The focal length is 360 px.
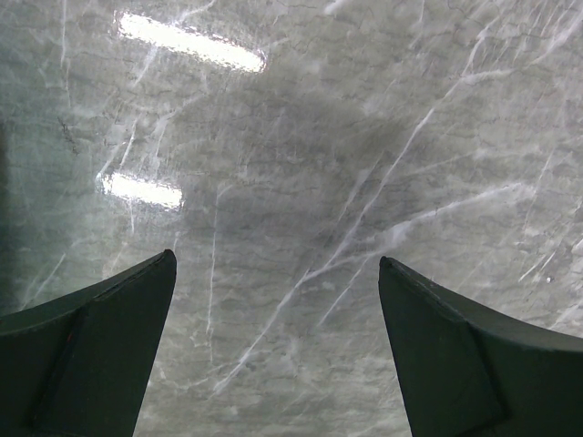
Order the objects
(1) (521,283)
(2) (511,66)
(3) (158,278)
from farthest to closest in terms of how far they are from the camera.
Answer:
(1) (521,283)
(2) (511,66)
(3) (158,278)

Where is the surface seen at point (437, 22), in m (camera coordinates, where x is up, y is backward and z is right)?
(0.104, -0.185, 0.077)

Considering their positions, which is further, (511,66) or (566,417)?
(511,66)

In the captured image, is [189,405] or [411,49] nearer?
[411,49]

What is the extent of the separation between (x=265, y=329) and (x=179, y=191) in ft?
0.346

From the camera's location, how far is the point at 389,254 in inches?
8.93

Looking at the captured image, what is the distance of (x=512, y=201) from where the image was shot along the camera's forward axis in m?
0.224

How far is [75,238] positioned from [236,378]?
0.139 metres

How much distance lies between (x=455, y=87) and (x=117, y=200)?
199 mm

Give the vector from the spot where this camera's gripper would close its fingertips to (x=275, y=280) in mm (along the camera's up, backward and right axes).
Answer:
(-20, -75, -3)

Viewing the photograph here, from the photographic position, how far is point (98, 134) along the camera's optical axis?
7.29 inches

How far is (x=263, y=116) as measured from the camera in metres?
0.191

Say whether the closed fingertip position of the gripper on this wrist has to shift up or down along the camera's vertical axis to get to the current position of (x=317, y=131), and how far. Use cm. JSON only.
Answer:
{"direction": "up", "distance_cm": 6.7}

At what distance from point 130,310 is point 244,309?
125 millimetres

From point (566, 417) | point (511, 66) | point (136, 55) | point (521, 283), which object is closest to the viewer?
point (566, 417)

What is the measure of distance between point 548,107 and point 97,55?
248 mm

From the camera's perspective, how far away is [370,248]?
0.224 meters

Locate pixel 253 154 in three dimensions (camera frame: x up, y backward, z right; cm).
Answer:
(3.7, -19.7, -2.0)

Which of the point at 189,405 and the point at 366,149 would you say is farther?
the point at 189,405

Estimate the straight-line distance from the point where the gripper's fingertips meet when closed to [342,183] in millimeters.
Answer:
80

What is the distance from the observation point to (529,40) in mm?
193

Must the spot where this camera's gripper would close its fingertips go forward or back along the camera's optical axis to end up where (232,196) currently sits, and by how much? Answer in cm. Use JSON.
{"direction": "forward", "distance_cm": 5.4}

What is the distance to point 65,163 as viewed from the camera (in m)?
0.188

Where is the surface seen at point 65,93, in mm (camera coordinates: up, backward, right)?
(64, -177, -113)

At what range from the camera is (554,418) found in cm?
5.5

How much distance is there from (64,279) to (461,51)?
26.0cm

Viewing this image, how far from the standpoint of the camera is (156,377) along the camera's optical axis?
0.785ft
